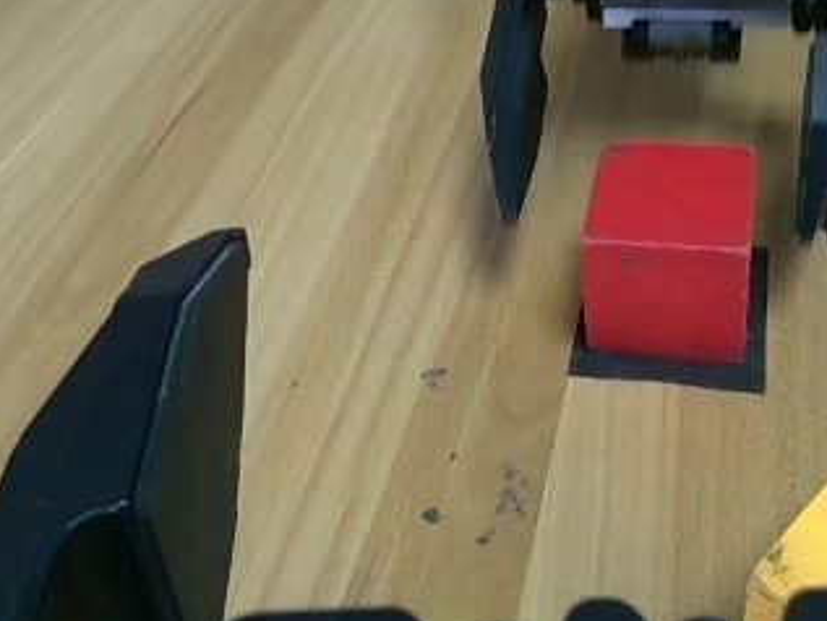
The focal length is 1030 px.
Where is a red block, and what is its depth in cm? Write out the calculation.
Location: (671, 251)
Edges: (662, 358), (673, 144)
Apparent span = √((673 - 662)² + (358 - 144)²) = 214 px
Actual span ≈ 5.5 cm
Distance from the camera = focal length × actual span / apparent span = 1030 × 5.5 / 214 = 26.5 cm
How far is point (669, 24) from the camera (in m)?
0.30
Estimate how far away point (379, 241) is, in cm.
31.8
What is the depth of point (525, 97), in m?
0.28
